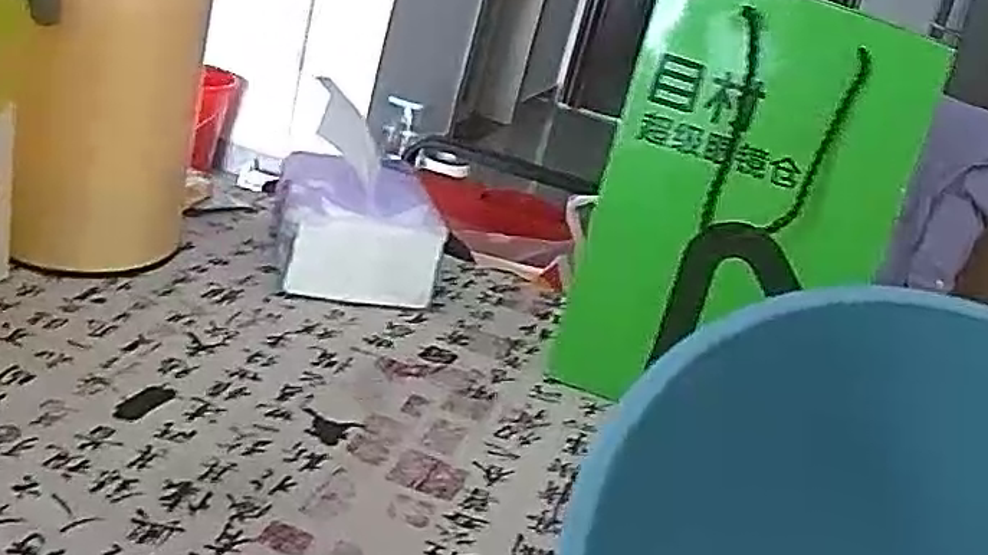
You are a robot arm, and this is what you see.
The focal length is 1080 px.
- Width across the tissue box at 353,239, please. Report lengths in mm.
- 113 millimetres.
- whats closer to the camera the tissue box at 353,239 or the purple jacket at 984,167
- The tissue box.
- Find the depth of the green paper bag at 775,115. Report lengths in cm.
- 61.4 centimetres.
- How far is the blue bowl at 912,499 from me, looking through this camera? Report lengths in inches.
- 7.9 inches.
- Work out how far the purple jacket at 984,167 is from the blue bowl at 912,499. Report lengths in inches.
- 46.6 inches.
